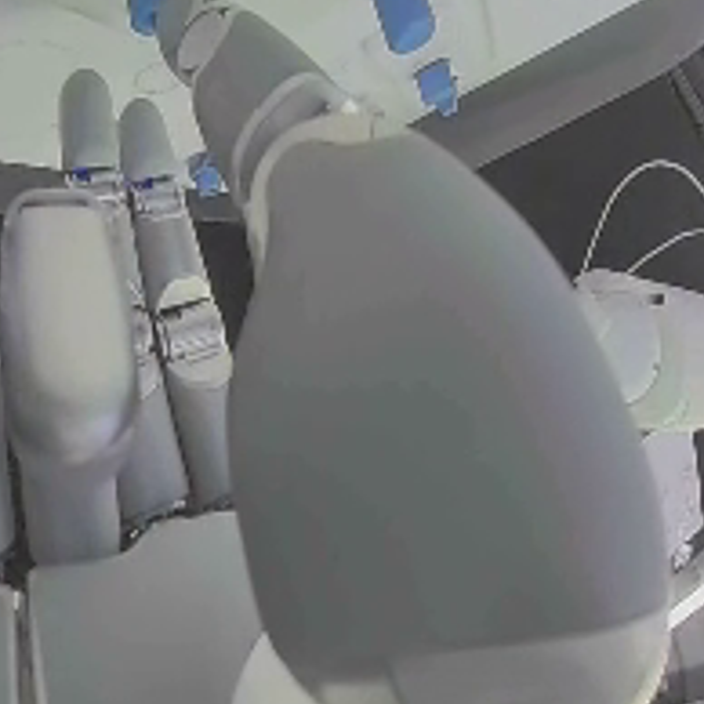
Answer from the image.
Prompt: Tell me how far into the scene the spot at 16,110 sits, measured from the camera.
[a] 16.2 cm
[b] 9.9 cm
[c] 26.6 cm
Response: a

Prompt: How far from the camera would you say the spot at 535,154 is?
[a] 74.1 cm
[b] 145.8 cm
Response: a

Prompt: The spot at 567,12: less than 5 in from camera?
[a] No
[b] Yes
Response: a

